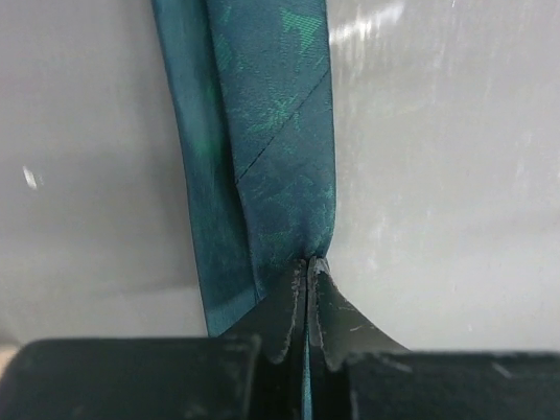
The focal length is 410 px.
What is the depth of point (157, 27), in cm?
11.1
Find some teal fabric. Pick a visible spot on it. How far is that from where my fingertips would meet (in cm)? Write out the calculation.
Where the fingertips would meet: pixel (307, 269), depth ≈ 14.9 cm
Teal fabric: pixel (242, 28), depth ≈ 11.3 cm
Forward = object depth - fingertip depth = 11.3 - 14.9 = -3.6 cm
Right of the fingertips ≈ -1.8 cm
Down from the fingertips ≈ -7.1 cm
Distance = √(forward² + right² + down²) = √((-3.6)² + (-1.8)² + (-7.1)²) = 8.2 cm
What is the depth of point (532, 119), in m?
0.143
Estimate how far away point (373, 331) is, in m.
0.084
